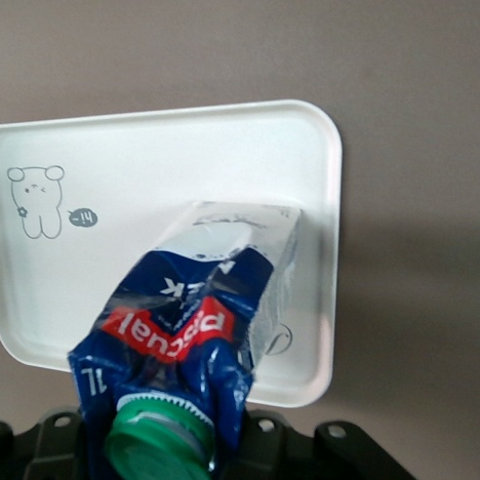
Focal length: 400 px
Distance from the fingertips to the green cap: 7.2 cm.
